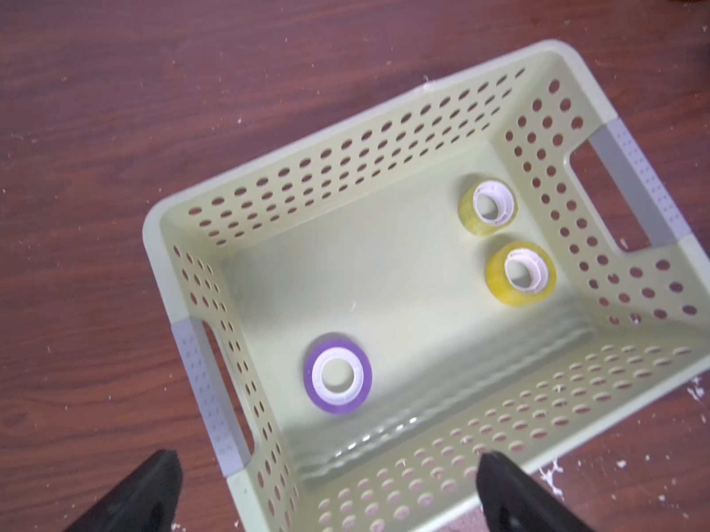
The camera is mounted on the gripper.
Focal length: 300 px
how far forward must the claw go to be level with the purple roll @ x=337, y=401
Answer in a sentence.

Along where the gripper points, the separation between its tips and the purple roll @ x=337, y=401 is 0.107 m.

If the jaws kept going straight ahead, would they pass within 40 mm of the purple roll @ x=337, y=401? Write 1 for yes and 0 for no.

0

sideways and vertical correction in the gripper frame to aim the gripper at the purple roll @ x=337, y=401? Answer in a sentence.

The in-plane displacement from the gripper axis to the purple roll @ x=337, y=401 amounts to 0.005 m right and 0.093 m down.

